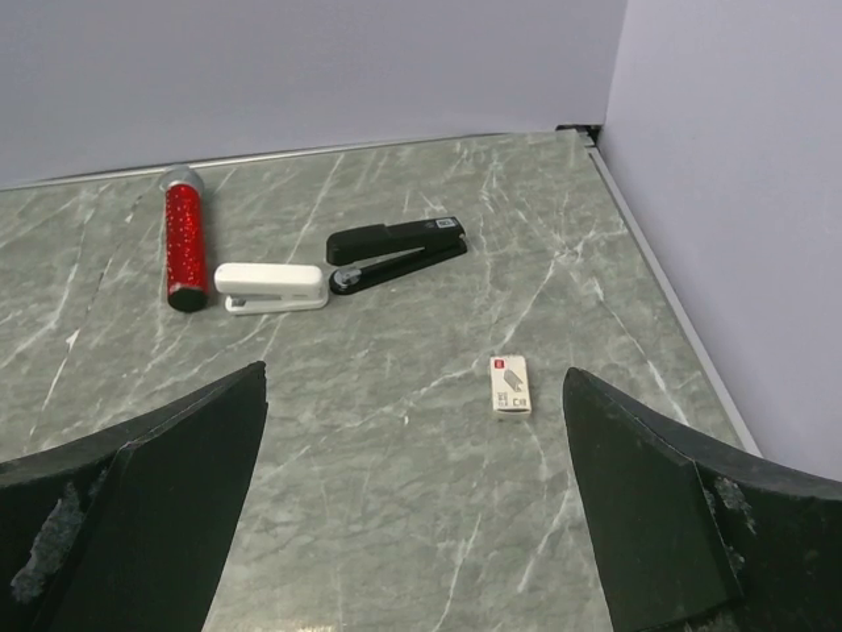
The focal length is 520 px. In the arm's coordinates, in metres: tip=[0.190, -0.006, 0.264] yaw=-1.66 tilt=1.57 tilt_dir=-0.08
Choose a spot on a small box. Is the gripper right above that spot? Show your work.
Small box: pixel (509, 382)
Going straight down, the gripper lands at: (458, 587)
Error right in the image ≈ 0.047 m
Error up in the image ≈ 0.157 m
Image right, in the arm's axes = (cos(yaw), sin(yaw)) = (cos(-1.66), sin(-1.66)) = (-0.089, -0.996)
Image up, in the arm's axes = (-sin(yaw), cos(yaw)) = (0.996, -0.089)
Move = error right × image right + error up × image up = 0.047 × (-0.089, -0.996) + 0.157 × (0.996, -0.089) = (0.152, -0.061) m
New position = tip + move = (0.190, -0.006) + (0.152, -0.061) = (0.342, -0.067) m
Length of the move = √(0.152² + (-0.061)²) = 0.164 m
Lined up (within 0.02 m)? 0.164 ≥ 0.02, so no
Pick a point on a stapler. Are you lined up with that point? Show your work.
Stapler: pixel (434, 240)
Going straight down, the gripper lands at: (458, 587)
Error right in the image ≈ -0.017 m
Error up in the image ≈ 0.327 m
Image right, in the arm's axes = (cos(yaw), sin(yaw)) = (cos(-1.66), sin(-1.66)) = (-0.089, -0.996)
Image up, in the arm's axes = (-sin(yaw), cos(yaw)) = (0.996, -0.089)
Move = error right × image right + error up × image up = -0.017 × (-0.089, -0.996) + 0.327 × (0.996, -0.089) = (0.327, -0.012) m
New position = tip + move = (0.190, -0.006) + (0.327, -0.012) = (0.517, -0.018) m
Length of the move = √(0.327² + (-0.012)²) = 0.327 m
Lined up (within 0.02 m)? 0.327 ≥ 0.02, so no
